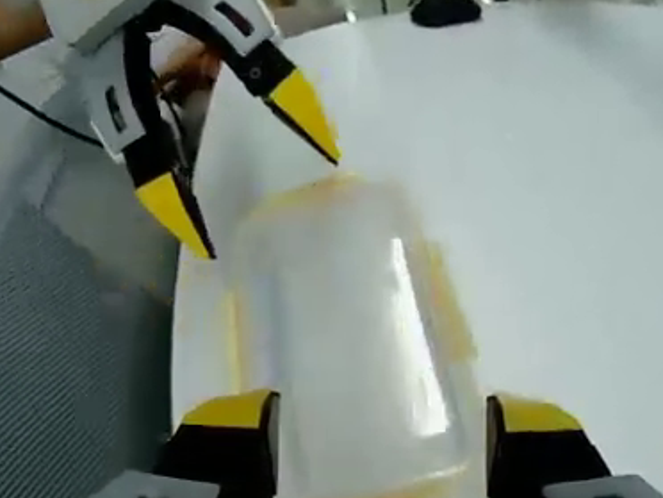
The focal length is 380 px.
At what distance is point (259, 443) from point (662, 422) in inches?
9.72

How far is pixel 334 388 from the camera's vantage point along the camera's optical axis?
9.04 inches

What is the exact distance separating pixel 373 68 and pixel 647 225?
0.331m

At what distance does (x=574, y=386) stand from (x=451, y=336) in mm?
88

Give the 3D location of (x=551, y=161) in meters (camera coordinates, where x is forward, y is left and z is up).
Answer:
(0.276, -0.186, 0.074)

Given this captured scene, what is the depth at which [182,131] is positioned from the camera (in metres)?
0.632

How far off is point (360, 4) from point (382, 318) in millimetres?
2103

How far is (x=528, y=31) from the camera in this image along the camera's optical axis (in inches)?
15.34

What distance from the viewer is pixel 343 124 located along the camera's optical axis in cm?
35.5

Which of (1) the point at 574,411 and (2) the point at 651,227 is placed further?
(2) the point at 651,227

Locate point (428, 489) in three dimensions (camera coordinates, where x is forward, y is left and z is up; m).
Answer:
(0.183, -0.052, -0.141)

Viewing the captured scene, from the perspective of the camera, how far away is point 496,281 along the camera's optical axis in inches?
9.37

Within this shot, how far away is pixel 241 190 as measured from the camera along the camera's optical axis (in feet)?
1.120

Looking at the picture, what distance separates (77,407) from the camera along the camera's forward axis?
20.5 cm

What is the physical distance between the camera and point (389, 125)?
0.339 metres

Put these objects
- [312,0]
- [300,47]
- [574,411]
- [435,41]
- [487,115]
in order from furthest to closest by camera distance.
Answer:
[312,0], [300,47], [435,41], [487,115], [574,411]

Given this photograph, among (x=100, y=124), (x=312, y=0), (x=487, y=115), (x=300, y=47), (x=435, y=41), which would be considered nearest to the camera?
(x=100, y=124)

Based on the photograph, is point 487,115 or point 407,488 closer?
point 407,488

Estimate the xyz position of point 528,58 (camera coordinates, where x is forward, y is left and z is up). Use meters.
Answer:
(0.358, -0.226, 0.224)

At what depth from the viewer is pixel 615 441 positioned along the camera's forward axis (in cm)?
16.1

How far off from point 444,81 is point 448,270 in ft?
0.735

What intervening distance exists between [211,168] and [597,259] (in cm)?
35.9

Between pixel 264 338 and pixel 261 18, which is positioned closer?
pixel 261 18
